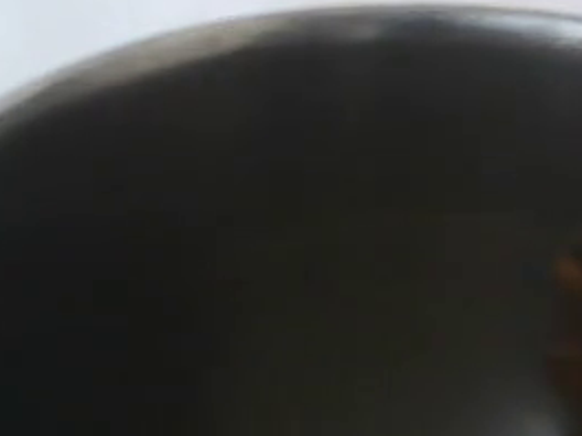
Question: Tell me: point column 391, row 139 or point column 120, row 40, which is nearer the camera?
Answer: Point column 391, row 139.

Question: Which one is more in the foreground, point column 195, row 20 or point column 274, row 126?
Answer: Point column 274, row 126.

Question: distance camera point column 223, row 148
Answer: 11.6 centimetres.

Question: If I'm looking through this camera, how far away is point column 437, row 128?
Answer: 11.8 centimetres.

Question: How far off is point column 223, row 148 from point column 437, row 128?
Answer: 2.3 centimetres.

